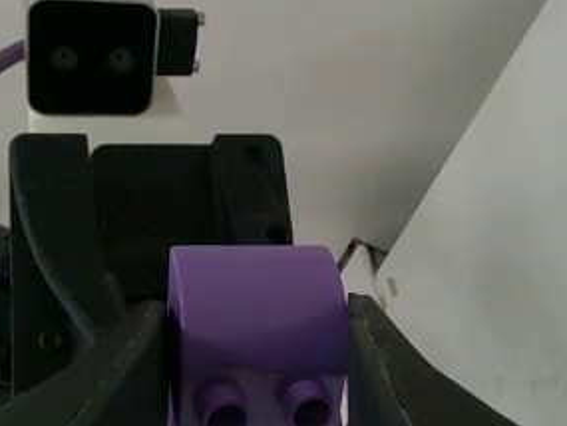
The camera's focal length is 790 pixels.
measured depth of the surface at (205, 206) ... 25.5 cm
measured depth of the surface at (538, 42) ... 61.5 cm
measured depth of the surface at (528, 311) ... 49.1 cm
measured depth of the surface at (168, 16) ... 26.6 cm
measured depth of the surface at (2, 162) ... 72.3 cm
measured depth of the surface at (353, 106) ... 73.8 cm
